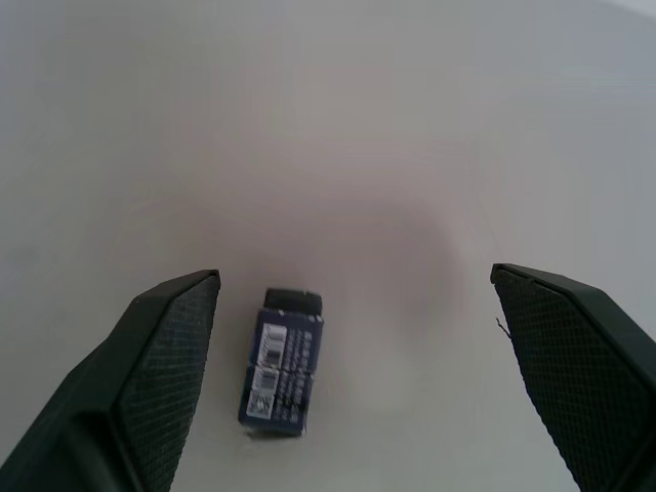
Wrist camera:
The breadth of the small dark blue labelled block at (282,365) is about 0.015 meters.
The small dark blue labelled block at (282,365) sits 0.092 meters from the camera.
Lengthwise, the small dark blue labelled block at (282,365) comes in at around 0.033 meters.
